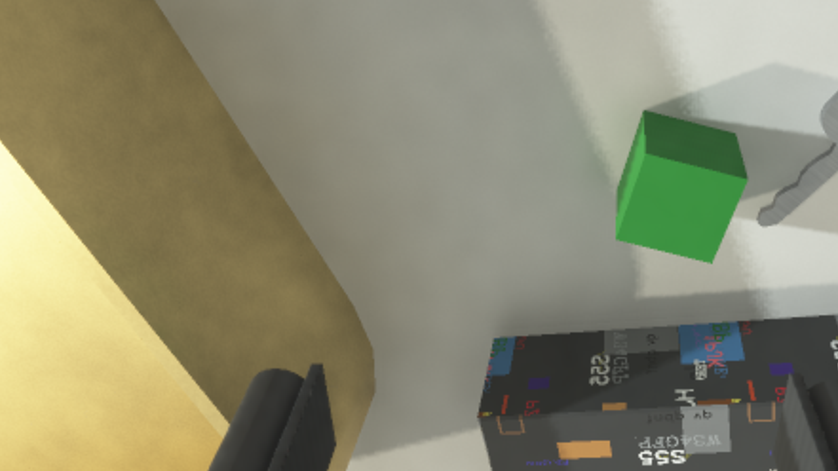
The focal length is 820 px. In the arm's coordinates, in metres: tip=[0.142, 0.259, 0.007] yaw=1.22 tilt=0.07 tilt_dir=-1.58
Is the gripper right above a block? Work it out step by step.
Block: at (679, 187)
Spot straight below the gripper: (583, 116)
Offset right in the picture ≈ 0.024 m
Offset up in the picture ≈ -0.006 m
Picture right, in the arm's axes = (cos(yaw), sin(yaw)) = (cos(1.22), sin(1.22)) = (0.344, 0.939)
Picture up, in the arm's axes = (-sin(yaw), cos(yaw)) = (-0.939, 0.344)
Move = offset right * picture right + offset up * picture up = 0.024 * (0.344, 0.939) + (-0.006) * (-0.939, 0.344) = (0.014, 0.020) m
New position = tip + move = (0.142, 0.259) + (0.014, 0.020) = (0.156, 0.279) m
Distance to move = sqrt(0.014^2 + 0.020^2) = 0.024 m
Lined up (within 0.02 m)? 0.024 >= 0.02, so no
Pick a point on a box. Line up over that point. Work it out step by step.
Box: at (690, 470)
Spot straight below the gripper: (583, 116)
Offset right in the picture ≈ 0.035 m
Offset up in the picture ≈ -0.089 m
Picture right, in the arm's axes = (cos(yaw), sin(yaw)) = (cos(1.22), sin(1.22)) = (0.344, 0.939)
Picture up, in the arm's axes = (-sin(yaw), cos(yaw)) = (-0.939, 0.344)
Move = offset right * picture right + offset up * picture up = 0.035 * (0.344, 0.939) + (-0.089) * (-0.939, 0.344) = (0.096, 0.002) m
New position = tip + move = (0.142, 0.259) + (0.096, 0.002) = (0.238, 0.261) m
Distance to move = sqrt(0.096^2 + 0.002^2) = 0.096 m
Lined up before the move (within 0.02 m)? 0.096 >= 0.02, so no
